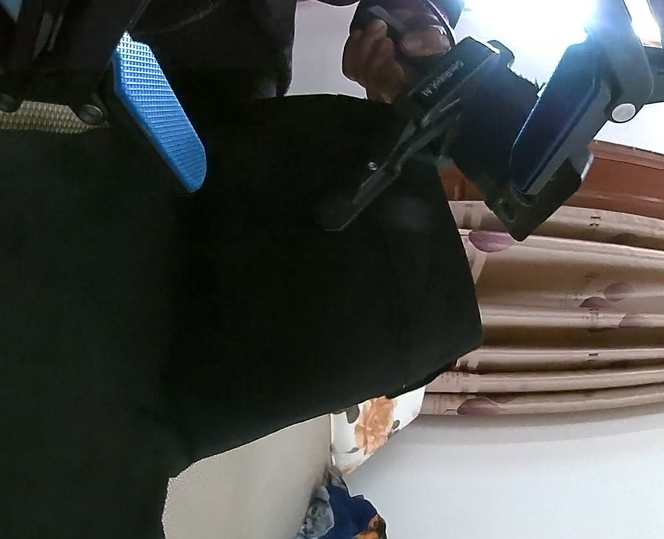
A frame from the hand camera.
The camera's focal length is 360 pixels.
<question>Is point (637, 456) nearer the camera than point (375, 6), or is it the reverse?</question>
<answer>Point (375, 6)</answer>
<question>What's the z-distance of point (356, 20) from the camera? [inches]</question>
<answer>Approximately 9.4 inches</answer>
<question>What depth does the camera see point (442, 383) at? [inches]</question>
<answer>Approximately 42.0 inches</answer>
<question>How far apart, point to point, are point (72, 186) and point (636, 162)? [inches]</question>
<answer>Approximately 60.9 inches</answer>
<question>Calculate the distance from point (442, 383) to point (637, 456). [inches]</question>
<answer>Approximately 28.0 inches</answer>
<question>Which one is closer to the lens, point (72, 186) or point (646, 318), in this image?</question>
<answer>Point (72, 186)</answer>
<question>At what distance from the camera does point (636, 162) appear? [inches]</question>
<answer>Approximately 37.8 inches</answer>
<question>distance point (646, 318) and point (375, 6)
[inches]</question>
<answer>Approximately 48.6 inches</answer>
